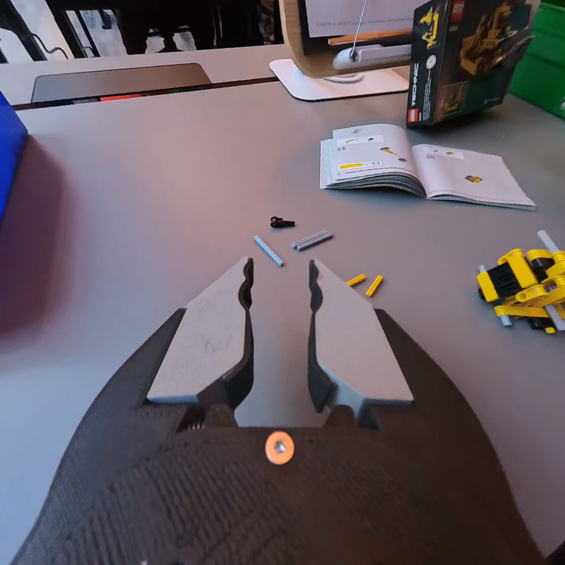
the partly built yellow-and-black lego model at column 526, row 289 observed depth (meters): 0.17
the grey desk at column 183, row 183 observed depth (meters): 0.26
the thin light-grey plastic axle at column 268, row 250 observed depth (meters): 0.21
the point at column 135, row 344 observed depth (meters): 0.17
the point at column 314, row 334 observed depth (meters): 0.08
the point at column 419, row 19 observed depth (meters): 0.28
